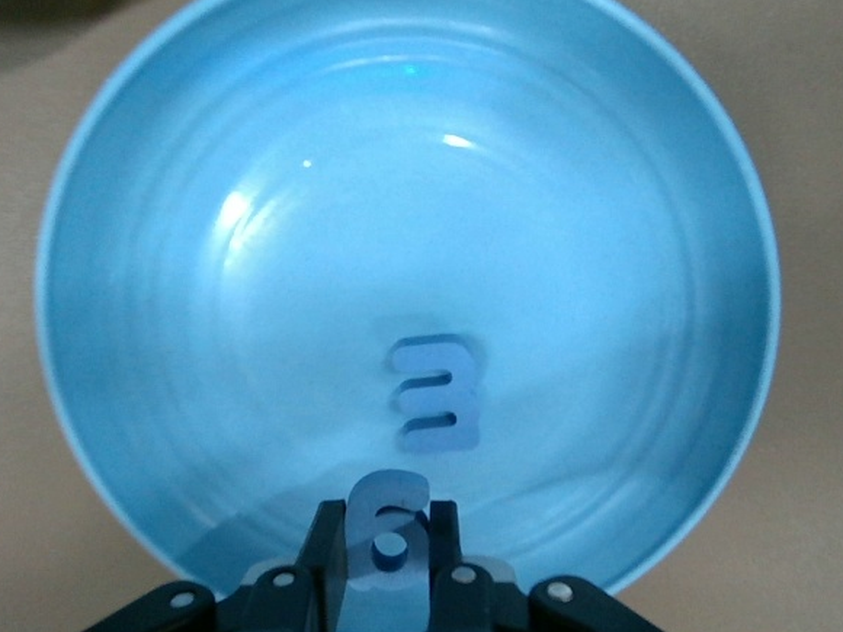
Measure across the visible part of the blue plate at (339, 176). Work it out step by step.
Physical size ≈ 19.0 cm
Edges: (36, 284), (778, 281)
Size in pixels = √((778 − 36)² + (284 − 281)²) = 742 px
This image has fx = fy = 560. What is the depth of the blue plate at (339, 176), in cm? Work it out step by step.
Depth = focal length × physical size / size in pixels = 560 × 19.0 / 742 = 14.3 cm
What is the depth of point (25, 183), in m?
0.165
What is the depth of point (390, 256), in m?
0.163
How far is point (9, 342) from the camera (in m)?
0.178
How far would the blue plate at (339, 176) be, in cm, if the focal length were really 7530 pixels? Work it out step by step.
Depth = focal length × physical size / size in pixels = 7530 × 19.0 / 742 = 192.8 cm
